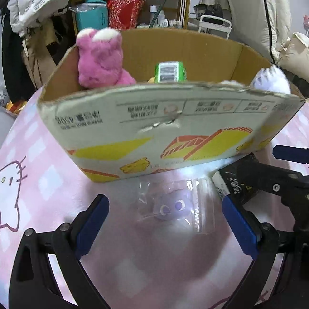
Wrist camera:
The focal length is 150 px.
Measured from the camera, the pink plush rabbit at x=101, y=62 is 0.102 m away.
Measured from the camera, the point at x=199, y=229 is 0.126 m away.
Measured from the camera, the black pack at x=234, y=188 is 0.128 m away.
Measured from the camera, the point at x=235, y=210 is 0.082 m away.
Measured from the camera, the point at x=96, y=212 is 0.090 m away.
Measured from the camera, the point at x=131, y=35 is 0.136 m away.
